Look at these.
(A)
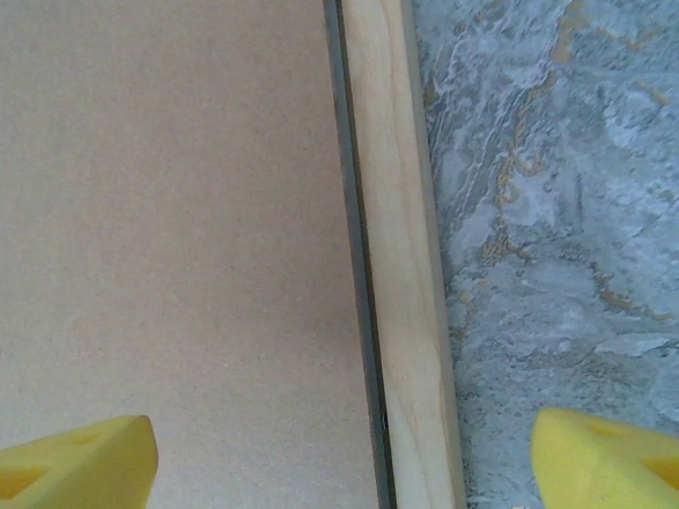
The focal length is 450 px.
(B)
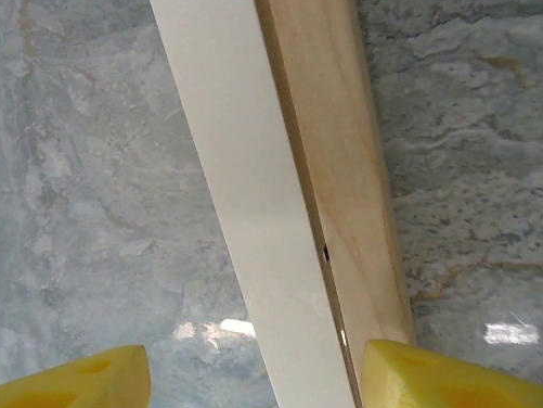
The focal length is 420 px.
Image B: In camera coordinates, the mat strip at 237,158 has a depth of 10.3 cm.
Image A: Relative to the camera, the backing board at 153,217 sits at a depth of 15.1 cm.
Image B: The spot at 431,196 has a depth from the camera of 10.5 cm.
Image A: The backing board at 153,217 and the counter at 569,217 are 12.5 cm apart.
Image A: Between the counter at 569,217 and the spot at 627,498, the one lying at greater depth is the counter at 569,217.
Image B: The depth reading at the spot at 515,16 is 8.7 cm.
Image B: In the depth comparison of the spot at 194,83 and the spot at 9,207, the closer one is the spot at 194,83.
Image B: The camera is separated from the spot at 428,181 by 10.4 cm.
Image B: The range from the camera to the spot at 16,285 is 16.9 cm.
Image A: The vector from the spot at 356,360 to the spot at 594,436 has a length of 6.6 cm.
